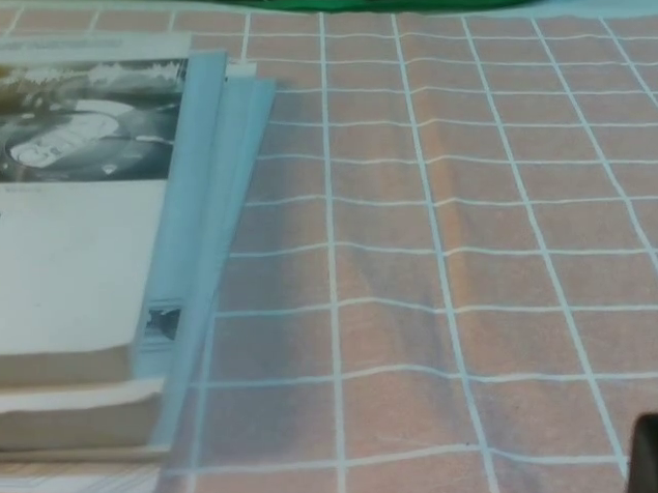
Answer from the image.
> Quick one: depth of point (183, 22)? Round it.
58 centimeters
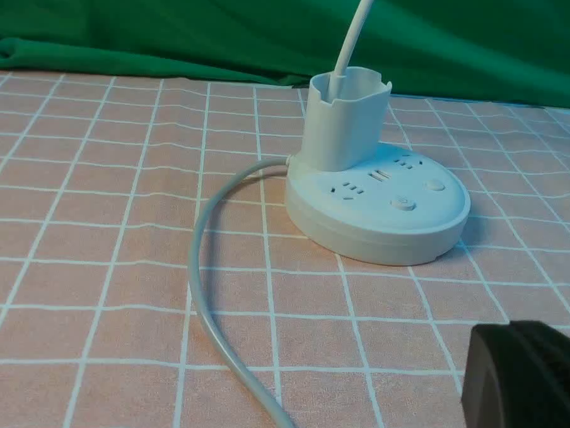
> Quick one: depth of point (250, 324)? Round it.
32 centimeters
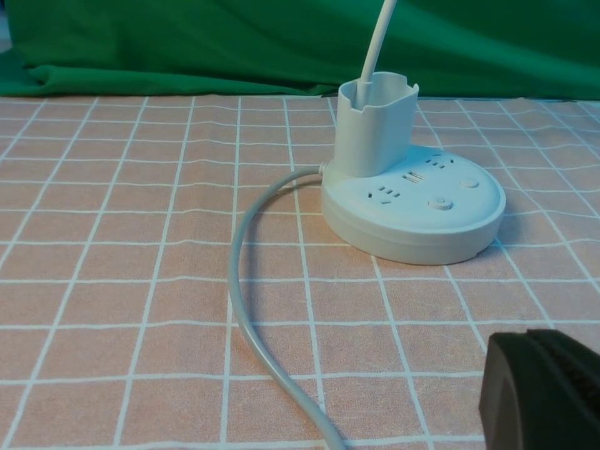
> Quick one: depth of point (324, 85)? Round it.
62 centimeters
